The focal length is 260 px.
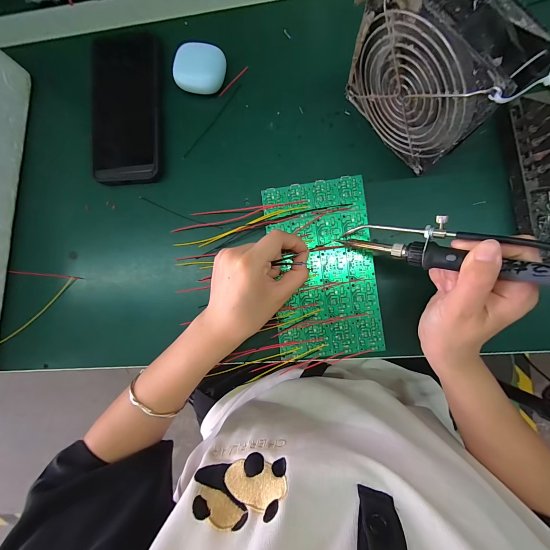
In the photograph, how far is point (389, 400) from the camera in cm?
28.5

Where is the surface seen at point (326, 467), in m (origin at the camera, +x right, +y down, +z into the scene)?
(0.036, 0.132, 0.182)

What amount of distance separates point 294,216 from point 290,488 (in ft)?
0.726

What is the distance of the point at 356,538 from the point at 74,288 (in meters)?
0.349

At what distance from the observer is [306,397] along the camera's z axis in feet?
1.017

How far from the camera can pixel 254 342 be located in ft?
0.895

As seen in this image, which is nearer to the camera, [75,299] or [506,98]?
[506,98]

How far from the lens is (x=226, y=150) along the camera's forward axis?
294 mm

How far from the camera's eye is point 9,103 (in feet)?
0.964

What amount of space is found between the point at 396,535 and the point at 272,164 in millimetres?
312

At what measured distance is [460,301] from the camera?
7.46 inches

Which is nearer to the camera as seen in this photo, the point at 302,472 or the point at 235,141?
the point at 302,472

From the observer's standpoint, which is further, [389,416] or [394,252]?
[389,416]

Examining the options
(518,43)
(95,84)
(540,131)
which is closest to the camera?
(518,43)

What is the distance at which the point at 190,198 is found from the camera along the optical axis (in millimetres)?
297

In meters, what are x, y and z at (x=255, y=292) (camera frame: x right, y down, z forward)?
(-0.016, 0.015, 0.223)

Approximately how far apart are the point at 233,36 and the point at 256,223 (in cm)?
21.3

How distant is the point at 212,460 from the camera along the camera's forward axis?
0.700 ft

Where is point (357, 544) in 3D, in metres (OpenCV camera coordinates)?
(0.046, 0.151, 0.148)

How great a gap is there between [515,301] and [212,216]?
0.272 metres

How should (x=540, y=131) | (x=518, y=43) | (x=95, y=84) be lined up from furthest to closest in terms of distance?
(x=95, y=84) > (x=540, y=131) > (x=518, y=43)

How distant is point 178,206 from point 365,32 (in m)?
0.230

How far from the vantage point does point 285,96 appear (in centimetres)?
28.9
